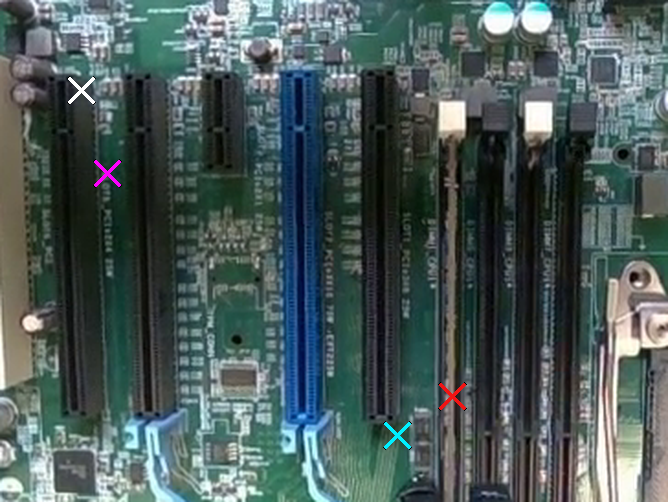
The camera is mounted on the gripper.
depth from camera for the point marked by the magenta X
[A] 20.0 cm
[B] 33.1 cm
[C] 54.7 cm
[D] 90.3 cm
A

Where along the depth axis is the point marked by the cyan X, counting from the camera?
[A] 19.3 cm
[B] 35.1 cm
A

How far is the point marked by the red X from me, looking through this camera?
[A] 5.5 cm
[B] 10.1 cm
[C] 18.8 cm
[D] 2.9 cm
C

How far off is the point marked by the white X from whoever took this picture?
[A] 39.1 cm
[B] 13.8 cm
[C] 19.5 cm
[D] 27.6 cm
C

